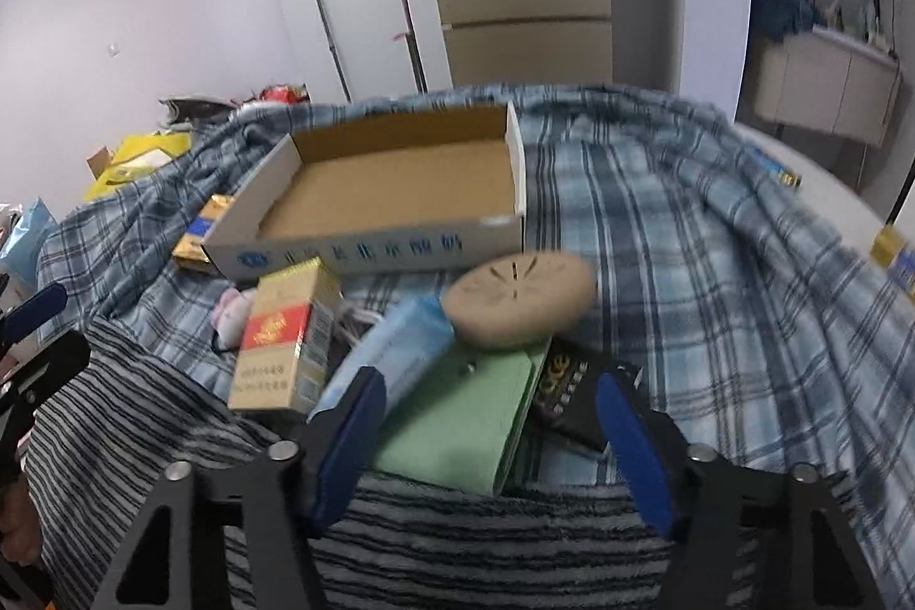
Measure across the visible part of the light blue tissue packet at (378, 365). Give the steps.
True size ≈ 3.0 cm
Opposite edges: (356, 345), (409, 392)
Apparent size = √((409 − 356)² + (392 − 345)²) = 71 px
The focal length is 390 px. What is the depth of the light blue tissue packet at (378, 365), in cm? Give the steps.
Depth = focal length × true size / apparent size = 390 × 3.0 / 71 = 16.5 cm
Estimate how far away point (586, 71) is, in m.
1.09
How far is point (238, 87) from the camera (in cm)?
249.1
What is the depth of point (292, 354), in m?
0.17
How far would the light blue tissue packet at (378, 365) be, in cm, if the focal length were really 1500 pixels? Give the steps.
Depth = focal length × true size / apparent size = 1500 × 3.0 / 71 = 63.4 cm
